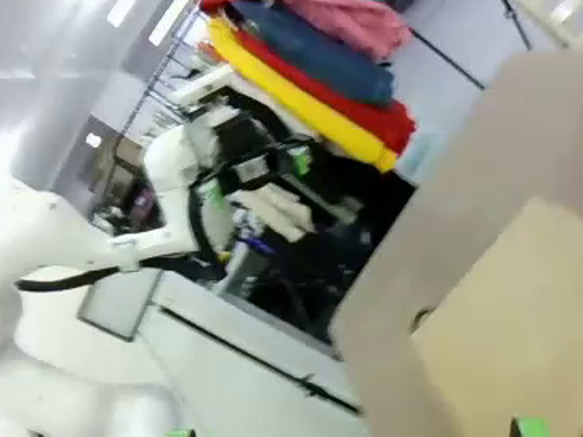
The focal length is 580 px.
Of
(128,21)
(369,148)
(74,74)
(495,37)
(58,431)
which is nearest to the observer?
(58,431)

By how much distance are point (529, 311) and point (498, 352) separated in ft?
0.136

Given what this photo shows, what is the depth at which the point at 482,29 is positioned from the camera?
3.910m

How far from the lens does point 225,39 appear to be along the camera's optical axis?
1865 millimetres

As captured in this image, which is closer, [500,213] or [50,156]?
[500,213]

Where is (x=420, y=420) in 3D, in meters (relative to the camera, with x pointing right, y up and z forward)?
(0.146, -0.230, 0.625)

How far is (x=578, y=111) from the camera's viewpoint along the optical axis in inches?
26.00

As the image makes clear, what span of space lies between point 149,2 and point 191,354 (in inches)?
190.17

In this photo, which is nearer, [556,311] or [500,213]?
[556,311]

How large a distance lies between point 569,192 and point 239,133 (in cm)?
38.3

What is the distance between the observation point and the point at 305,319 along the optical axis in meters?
3.403

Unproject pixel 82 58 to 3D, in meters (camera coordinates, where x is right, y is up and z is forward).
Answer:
(-1.851, 1.427, 4.798)

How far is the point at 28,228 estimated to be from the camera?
0.795 meters

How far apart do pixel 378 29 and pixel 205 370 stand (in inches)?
51.04

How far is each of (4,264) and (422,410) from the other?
0.605m

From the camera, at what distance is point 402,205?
2044mm

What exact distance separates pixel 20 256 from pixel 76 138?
5.719 metres

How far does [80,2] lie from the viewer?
12.934ft

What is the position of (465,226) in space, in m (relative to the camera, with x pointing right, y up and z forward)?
(0.239, -0.009, 0.779)

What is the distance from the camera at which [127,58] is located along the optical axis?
6.291 meters

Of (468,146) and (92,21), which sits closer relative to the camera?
(468,146)

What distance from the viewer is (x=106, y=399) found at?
860 millimetres

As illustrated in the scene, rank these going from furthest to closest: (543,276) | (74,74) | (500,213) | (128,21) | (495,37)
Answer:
(128,21), (74,74), (495,37), (500,213), (543,276)
